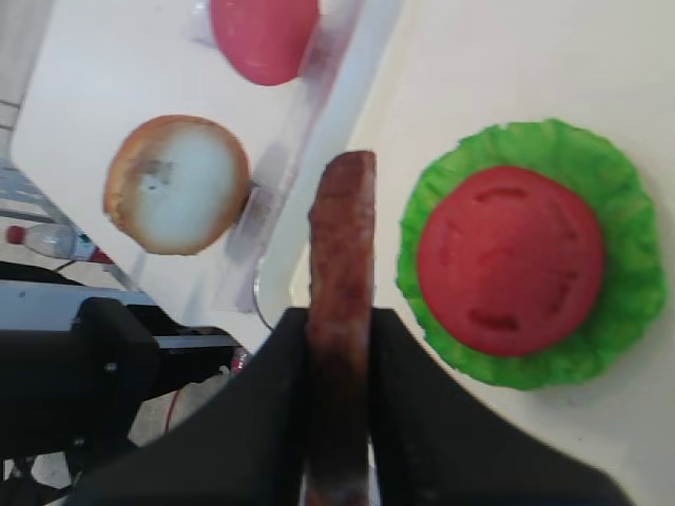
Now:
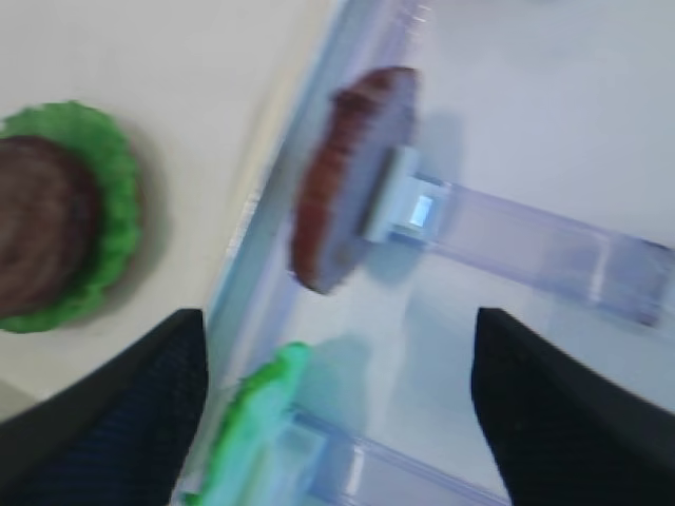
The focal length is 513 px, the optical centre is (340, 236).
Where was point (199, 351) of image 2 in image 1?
on the gripper
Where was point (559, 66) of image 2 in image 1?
out of view
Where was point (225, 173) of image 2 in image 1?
out of view
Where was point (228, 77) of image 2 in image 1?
out of view
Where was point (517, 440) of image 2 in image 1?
on the gripper
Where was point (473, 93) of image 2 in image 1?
out of view
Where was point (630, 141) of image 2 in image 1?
out of view
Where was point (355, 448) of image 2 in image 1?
out of view
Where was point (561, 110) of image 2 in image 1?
out of view
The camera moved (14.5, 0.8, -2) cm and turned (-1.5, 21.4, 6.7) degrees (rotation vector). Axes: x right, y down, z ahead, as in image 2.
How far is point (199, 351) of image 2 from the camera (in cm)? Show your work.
In image 1: it moves with the camera, so can't triangulate
Depth: about 11.5 cm
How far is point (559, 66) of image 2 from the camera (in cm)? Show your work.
In image 1: out of view, so can't triangulate
Depth: about 23.4 cm
